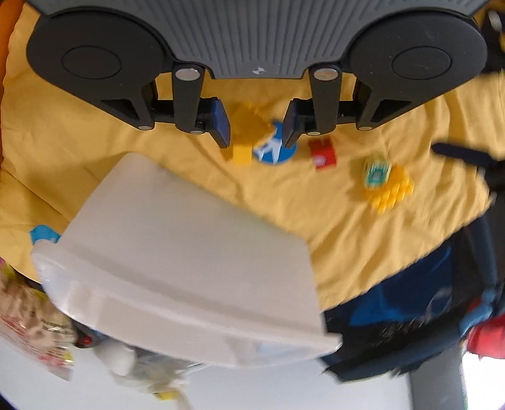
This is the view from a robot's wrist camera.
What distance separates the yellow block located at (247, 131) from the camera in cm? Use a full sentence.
Looking through the camera, the yellow block located at (247, 131) is about 15.8 cm away.
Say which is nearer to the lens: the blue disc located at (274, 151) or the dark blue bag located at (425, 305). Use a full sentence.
Depth-wise, of the blue disc located at (274, 151) and the dark blue bag located at (425, 305), the nearer is the blue disc.
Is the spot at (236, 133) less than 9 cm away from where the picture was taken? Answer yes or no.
no
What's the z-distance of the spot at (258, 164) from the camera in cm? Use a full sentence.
The distance between the lens and the spot at (258, 164) is 20.1 cm.
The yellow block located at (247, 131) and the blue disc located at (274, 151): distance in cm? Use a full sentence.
The estimated distance from the blue disc located at (274, 151) to the yellow block located at (247, 131) is 3.1 cm.
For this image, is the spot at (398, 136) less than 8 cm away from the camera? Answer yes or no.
no
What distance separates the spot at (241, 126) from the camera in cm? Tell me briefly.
The spot at (241, 126) is at a depth of 16.0 cm.
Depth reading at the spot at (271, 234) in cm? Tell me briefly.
The depth of the spot at (271, 234) is 22.8 cm.
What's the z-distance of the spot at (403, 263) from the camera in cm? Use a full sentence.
In camera coordinates, the spot at (403, 263) has a depth of 28.1 cm.
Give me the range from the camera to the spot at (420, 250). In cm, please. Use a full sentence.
The estimated depth of the spot at (420, 250) from the camera is 26.6 cm.
